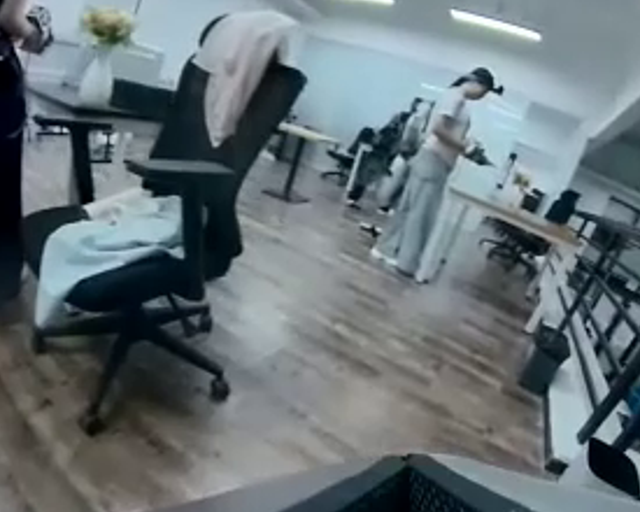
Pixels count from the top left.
Can you tell me which is farther away, the point at (273, 152) or the point at (324, 389)?
point at (273, 152)

How distant is the point at (510, 368) from the point at (378, 96) in cm?
506

From where this photo was taken, how far away is the point at (378, 96) in cm?
555

Say the depth of the point at (454, 159). (Unit: cm)
231

So how far away from us is the point at (401, 271) in this picture in cm?
268

Which of these two is further from the camera: the point at (373, 424), the point at (510, 368)?
point at (510, 368)

Please give distance of the point at (454, 159) from the point at (273, 152). (Unit: cm)
433

